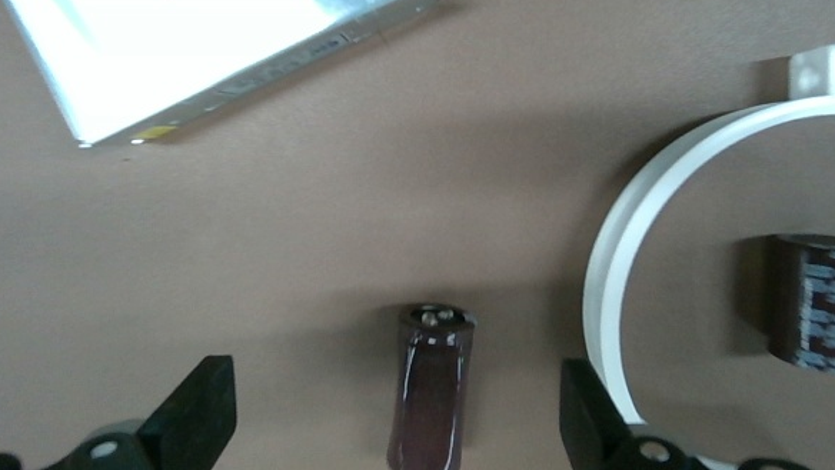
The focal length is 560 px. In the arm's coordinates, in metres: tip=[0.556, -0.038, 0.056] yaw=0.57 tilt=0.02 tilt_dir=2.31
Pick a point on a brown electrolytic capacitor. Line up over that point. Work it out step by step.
Brown electrolytic capacitor: pixel (435, 330)
Where the gripper would land: (404, 340)
Error right in the image ≈ 0.012 m
Error up in the image ≈ 0.003 m
Image right, in the arm's axes = (cos(yaw), sin(yaw)) = (cos(0.57), sin(0.57)) = (0.842, 0.540)
Image up, in the arm's axes = (-sin(yaw), cos(yaw)) = (-0.540, 0.842)
Move = error right · image right + error up · image up = 0.012 · (0.842, 0.540) + 0.003 · (-0.540, 0.842) = (0.008, 0.009) m
Target = tip + move = (0.556, -0.038) + (0.008, 0.009) = (0.564, -0.029) m
Length of the move = √(0.008² + 0.009²) = 0.012 m
Lined up before moving (within 0.02 m)? 0.012 < 0.02, so yes
